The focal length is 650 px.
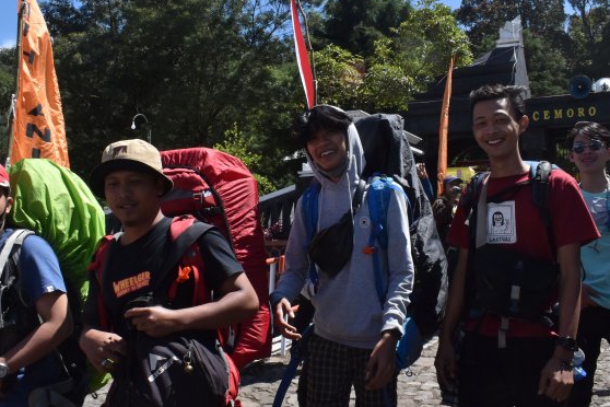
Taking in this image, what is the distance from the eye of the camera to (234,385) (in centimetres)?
238

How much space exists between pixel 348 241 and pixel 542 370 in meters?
0.91

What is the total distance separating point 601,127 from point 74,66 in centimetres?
2423

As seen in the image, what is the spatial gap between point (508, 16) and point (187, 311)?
194 ft

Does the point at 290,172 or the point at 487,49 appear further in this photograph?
the point at 487,49

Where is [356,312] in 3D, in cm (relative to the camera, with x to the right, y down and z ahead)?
(22, 46, 280)

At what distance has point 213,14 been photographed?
24573 millimetres

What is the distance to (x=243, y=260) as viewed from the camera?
2.78m

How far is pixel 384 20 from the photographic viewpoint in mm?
36160

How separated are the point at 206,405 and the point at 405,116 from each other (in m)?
20.0

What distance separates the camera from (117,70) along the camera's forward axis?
988 inches

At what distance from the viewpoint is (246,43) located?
25130 mm

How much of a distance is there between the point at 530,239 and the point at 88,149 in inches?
1009

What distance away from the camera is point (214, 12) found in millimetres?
24544

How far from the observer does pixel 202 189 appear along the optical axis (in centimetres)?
282

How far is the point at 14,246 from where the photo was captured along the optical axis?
8.15 ft

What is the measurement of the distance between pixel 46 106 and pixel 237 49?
20.4 m

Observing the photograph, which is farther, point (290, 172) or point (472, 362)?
point (290, 172)

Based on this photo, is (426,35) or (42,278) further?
(426,35)

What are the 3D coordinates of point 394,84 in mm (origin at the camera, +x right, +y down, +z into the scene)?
(3281, -4380, 24263)

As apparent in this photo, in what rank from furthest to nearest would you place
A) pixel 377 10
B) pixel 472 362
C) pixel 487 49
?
1. pixel 487 49
2. pixel 377 10
3. pixel 472 362

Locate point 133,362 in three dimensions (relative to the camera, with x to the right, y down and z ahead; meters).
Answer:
(-0.58, 0.54, 2.19)

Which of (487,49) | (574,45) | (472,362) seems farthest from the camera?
(574,45)
